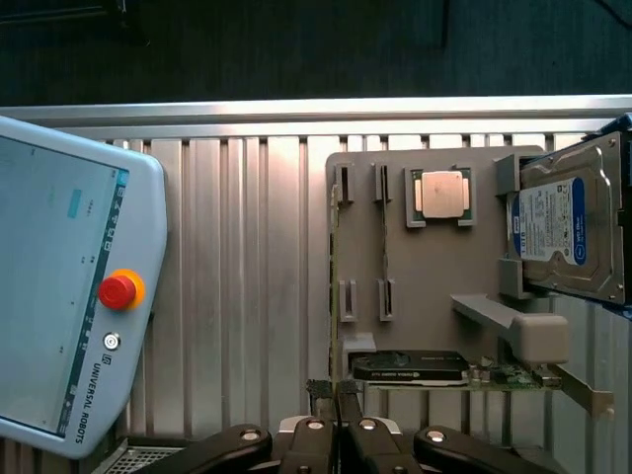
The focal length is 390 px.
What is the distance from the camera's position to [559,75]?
122.9 cm

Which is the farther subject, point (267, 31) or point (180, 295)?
point (267, 31)

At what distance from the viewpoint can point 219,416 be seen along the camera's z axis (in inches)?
15.34

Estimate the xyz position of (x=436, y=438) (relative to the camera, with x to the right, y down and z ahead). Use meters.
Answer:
(0.031, 0.050, 0.098)

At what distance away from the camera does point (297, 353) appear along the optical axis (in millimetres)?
386

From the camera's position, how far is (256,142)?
0.389 metres

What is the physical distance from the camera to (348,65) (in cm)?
124.2

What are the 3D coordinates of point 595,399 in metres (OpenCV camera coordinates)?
(0.184, 0.104, 0.252)

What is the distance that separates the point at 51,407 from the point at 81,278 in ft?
0.419

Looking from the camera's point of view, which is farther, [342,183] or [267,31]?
[267,31]

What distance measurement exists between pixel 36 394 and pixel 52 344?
2.06 inches

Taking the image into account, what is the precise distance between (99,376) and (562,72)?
1.478m

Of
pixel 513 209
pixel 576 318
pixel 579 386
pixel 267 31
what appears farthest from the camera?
pixel 267 31

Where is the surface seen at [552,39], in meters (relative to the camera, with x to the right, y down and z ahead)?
(0.761, -0.647, 1.233)

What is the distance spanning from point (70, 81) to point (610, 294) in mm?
1533

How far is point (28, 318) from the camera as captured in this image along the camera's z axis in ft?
1.210

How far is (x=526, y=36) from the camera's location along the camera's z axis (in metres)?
1.234

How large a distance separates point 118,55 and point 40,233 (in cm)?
114.9

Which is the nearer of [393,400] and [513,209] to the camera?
[513,209]

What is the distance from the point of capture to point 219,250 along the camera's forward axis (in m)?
0.391

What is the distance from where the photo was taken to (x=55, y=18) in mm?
1147

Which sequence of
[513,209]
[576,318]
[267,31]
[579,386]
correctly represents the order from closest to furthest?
[579,386] → [513,209] → [576,318] → [267,31]

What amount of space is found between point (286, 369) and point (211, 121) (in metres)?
0.261
